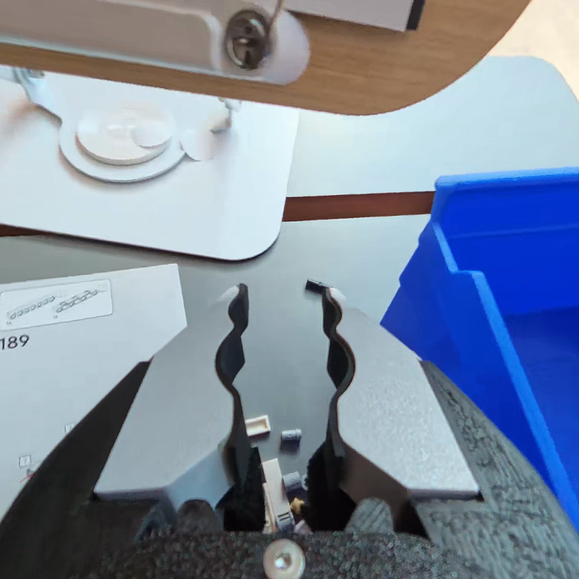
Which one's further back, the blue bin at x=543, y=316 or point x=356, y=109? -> The blue bin at x=543, y=316.
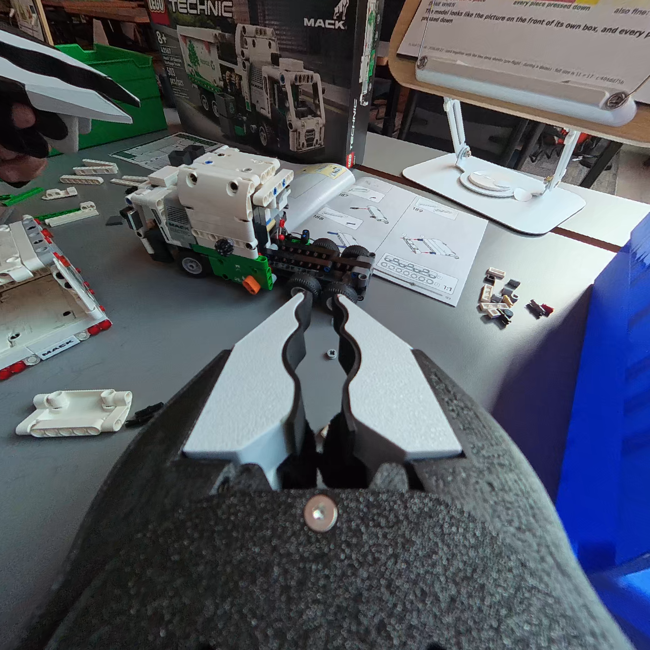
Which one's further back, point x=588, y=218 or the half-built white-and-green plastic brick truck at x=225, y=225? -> Point x=588, y=218.
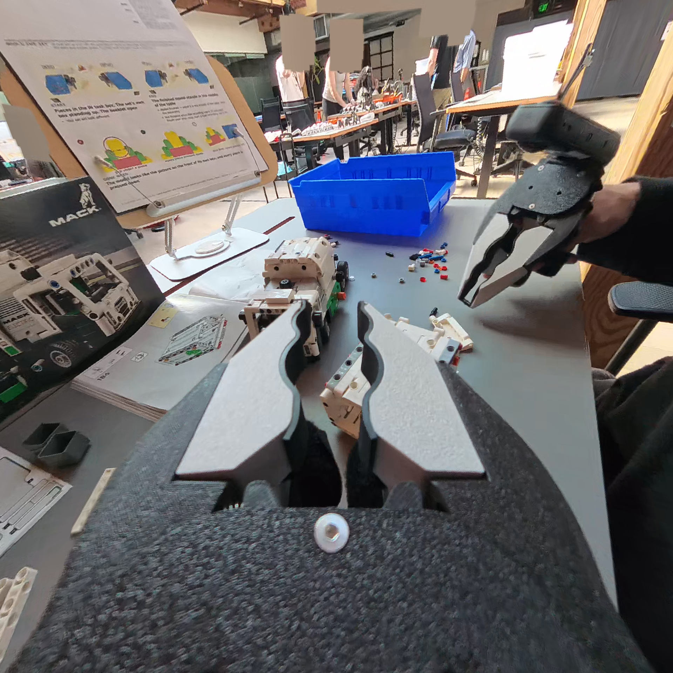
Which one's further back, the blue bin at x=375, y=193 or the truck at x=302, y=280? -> The blue bin.
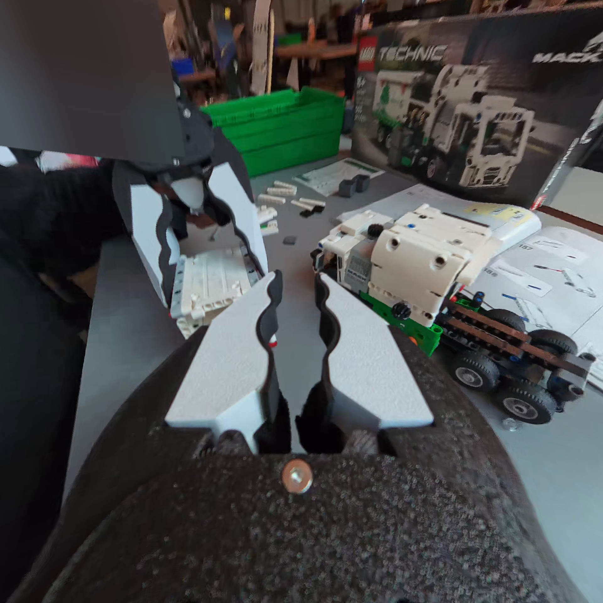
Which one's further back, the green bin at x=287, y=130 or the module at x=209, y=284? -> The green bin.
